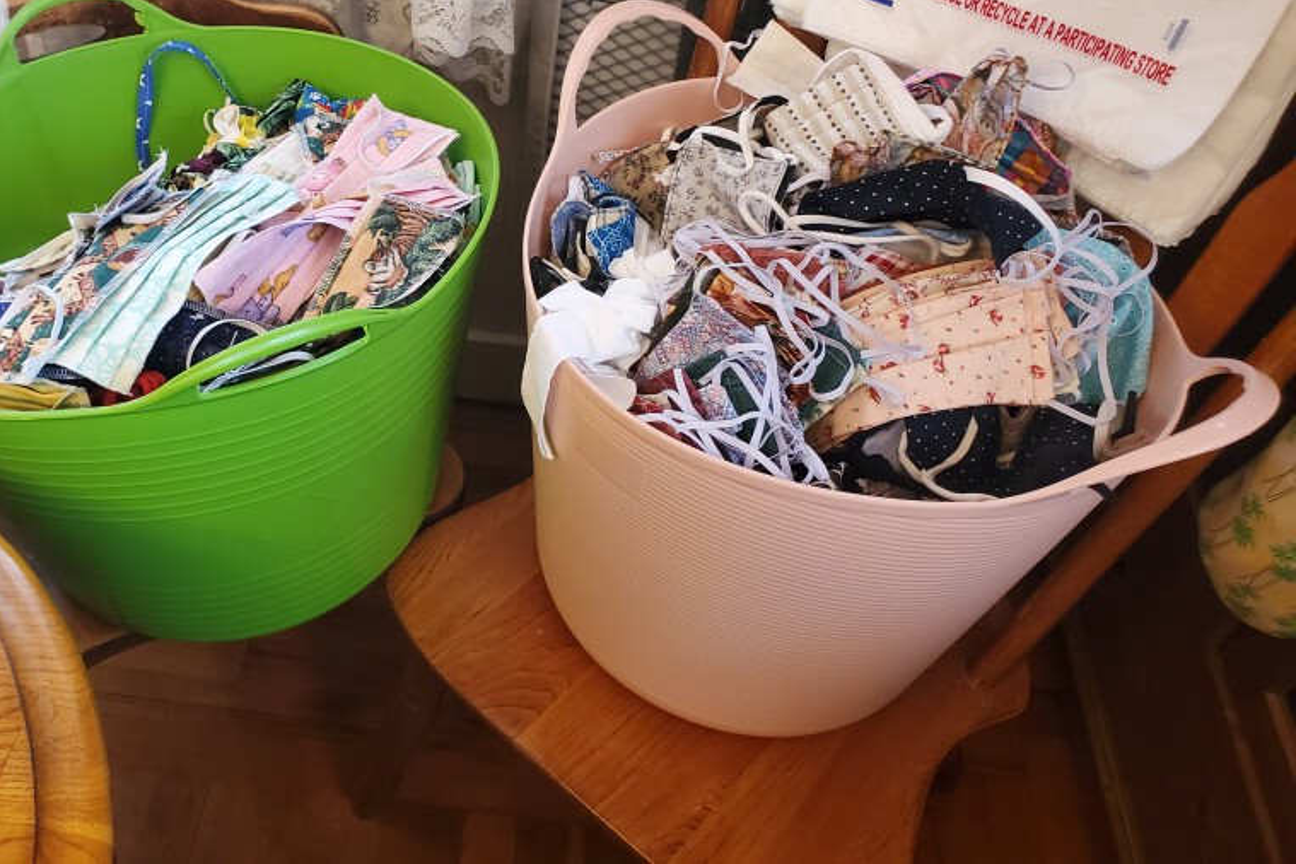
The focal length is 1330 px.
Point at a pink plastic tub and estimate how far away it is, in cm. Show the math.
Location: (774, 545)
Endpoints: (548, 417), (999, 596)
Size in the image = √((999 − 548)² + (596 − 417)²) = 485 px
Real size ≈ 29.6 cm
Depth = focal length × real size / size in the image = 1330 × 29.6 / 485 = 81.2 cm
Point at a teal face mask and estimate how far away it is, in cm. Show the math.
Location: (164, 282)
Endpoints: (77, 373), (265, 176)
Size in the image = √((265 − 77)² + (373 − 176)²) = 272 px
Real size ≈ 18.5 cm
Depth = focal length × real size / size in the image = 1330 × 18.5 / 272 = 90.5 cm
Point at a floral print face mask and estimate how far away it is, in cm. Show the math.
Location: (718, 185)
Endpoints: (666, 198), (789, 164)
Size in the image = √((789 − 666)² + (198 − 164)²) = 128 px
Real size ≈ 8.9 cm
Depth = focal length × real size / size in the image = 1330 × 8.9 / 128 = 92.5 cm
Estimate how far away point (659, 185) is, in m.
0.948
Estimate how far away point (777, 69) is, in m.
1.010
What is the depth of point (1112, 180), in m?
0.922
